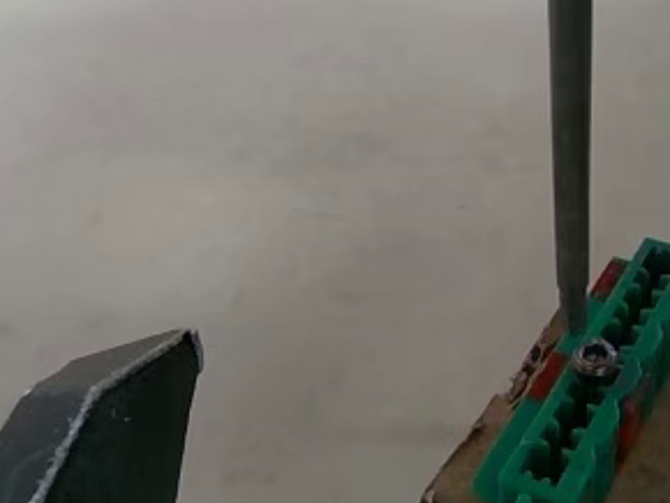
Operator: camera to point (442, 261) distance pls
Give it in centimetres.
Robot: Somewhere near 14.1 cm.
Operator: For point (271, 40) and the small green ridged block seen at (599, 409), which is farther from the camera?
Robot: That would be point (271, 40).
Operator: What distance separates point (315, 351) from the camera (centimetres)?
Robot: 13.1 cm or so.
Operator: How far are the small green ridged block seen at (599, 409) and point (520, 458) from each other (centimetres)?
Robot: I get 1.1 cm.
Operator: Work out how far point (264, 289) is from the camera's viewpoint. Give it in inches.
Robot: Depth: 5.6 in.
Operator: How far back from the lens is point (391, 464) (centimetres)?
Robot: Depth: 11.5 cm.
